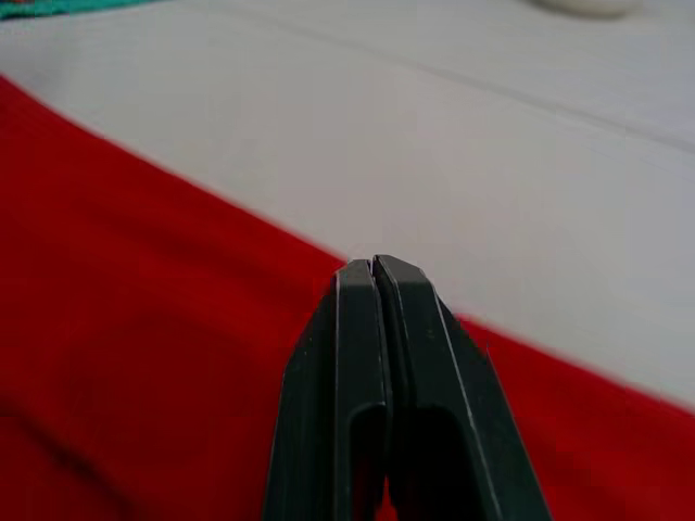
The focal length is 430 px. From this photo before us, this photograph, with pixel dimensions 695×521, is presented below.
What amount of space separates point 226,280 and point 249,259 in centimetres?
1.3

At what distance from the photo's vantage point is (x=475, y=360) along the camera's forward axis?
0.063 meters

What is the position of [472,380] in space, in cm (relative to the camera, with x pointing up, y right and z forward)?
(-1.7, 1.8, 6.0)

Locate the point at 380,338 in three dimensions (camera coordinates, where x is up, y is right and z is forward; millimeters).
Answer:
(-12, 5, 64)

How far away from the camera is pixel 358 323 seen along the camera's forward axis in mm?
66

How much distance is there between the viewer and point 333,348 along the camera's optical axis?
0.063m

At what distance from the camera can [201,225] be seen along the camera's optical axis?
159mm

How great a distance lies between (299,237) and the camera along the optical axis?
160 mm

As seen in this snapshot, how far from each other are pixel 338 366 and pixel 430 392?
13mm

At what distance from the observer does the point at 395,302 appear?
0.229 ft

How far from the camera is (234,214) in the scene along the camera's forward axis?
167mm

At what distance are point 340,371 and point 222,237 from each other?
10.8 centimetres

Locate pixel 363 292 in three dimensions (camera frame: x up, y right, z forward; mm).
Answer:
(-6, 3, 72)

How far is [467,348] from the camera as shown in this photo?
64 mm

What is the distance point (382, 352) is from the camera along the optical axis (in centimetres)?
6.2
